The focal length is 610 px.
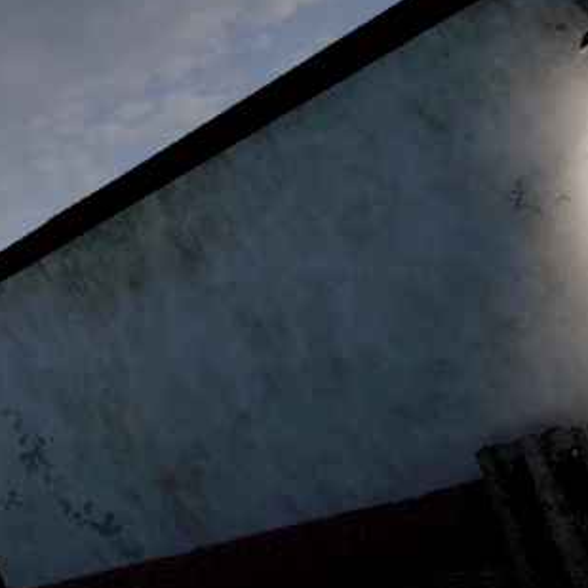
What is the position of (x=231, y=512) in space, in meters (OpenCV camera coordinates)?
(-0.55, 1.93, 6.00)

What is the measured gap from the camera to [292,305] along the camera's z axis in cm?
516

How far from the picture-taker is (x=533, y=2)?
12.2 ft

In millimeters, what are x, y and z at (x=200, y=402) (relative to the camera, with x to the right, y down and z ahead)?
(-837, 943, 5852)

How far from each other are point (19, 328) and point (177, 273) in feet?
7.21

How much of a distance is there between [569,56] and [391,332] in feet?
7.82

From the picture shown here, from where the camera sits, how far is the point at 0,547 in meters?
7.68

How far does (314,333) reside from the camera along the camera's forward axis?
16.8 ft

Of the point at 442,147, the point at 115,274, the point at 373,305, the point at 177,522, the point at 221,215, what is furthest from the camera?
the point at 177,522

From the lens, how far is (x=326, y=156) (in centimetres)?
467

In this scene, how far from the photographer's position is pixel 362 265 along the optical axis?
4.78 m

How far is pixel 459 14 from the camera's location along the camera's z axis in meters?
3.94

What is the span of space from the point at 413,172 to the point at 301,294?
4.58 feet

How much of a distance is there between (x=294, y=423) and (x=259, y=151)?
7.62 feet

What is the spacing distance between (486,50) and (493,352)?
2167mm

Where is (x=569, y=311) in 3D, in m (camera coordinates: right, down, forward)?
(1.90, 0.11, 4.17)

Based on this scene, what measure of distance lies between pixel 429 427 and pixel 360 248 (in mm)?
1468

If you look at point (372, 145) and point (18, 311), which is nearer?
point (372, 145)

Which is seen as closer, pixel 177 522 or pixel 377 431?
pixel 377 431

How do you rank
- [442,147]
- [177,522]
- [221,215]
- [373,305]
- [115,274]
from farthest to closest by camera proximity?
[177,522]
[115,274]
[221,215]
[373,305]
[442,147]

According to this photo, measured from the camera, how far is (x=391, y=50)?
4.19 m

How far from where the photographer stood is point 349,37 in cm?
425
